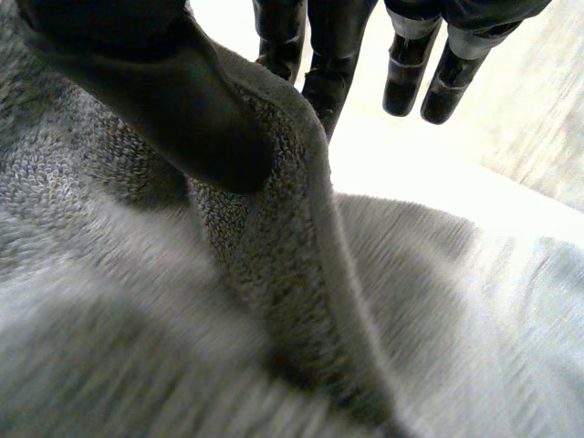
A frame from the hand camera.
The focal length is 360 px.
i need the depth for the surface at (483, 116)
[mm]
583mm
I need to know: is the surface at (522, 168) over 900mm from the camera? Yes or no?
no
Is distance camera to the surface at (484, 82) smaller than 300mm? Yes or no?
no
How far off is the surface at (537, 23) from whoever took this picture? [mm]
517mm
